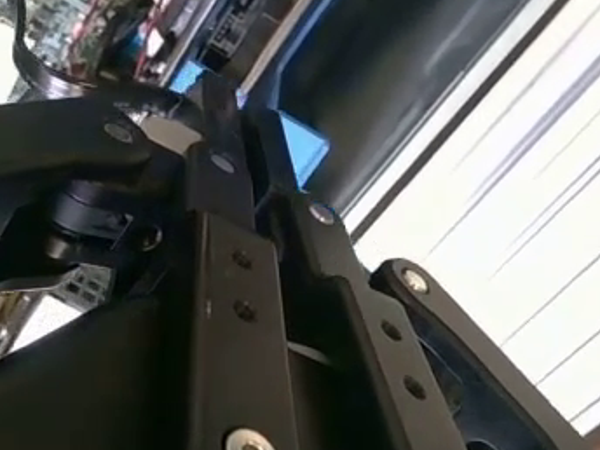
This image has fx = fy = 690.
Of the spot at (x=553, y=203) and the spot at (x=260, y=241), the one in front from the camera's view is the spot at (x=260, y=241).
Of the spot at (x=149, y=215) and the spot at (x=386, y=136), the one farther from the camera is the spot at (x=386, y=136).
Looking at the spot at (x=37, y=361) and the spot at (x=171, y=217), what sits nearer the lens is the spot at (x=37, y=361).
